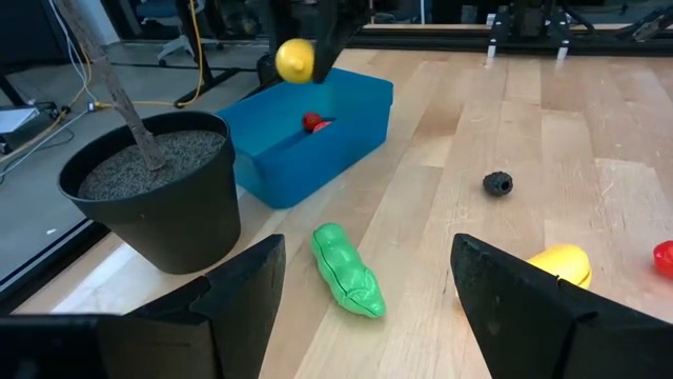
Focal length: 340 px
Suppose a camera move to centre the dark round plant pot near (176,221) is too small. Which side of centre will the dark round plant pot near (176,221) still be on, left or right? left
Which side edge of the image, right or left, would the dark round plant pot near (176,221) reach if pushed sideways along the longest route out? right
